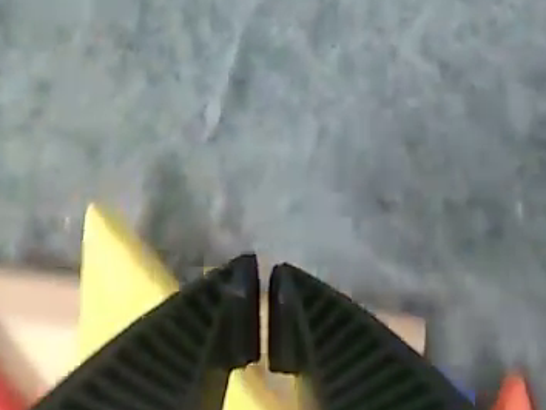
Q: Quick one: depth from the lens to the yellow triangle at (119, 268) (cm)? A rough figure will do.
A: 16
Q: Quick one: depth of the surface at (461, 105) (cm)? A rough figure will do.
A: 17
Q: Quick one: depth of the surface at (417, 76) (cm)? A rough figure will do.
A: 17
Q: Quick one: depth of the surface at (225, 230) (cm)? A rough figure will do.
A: 18
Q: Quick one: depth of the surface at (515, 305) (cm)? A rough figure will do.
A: 17
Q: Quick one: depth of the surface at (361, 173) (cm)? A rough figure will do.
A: 17
